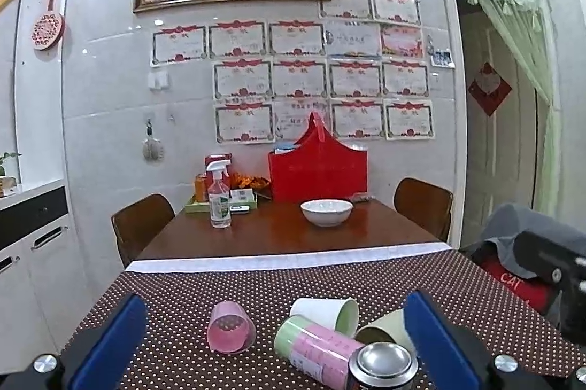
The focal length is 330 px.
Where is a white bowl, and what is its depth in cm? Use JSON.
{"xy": [325, 212], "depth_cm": 101.1}
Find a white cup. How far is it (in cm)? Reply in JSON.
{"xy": [337, 313], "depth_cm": 43.3}
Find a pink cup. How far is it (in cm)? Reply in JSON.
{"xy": [230, 333], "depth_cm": 46.2}
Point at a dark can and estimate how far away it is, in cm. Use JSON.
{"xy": [382, 369], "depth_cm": 25.1}
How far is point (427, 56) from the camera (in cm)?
148.6
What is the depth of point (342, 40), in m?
1.46
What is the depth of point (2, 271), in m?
0.95
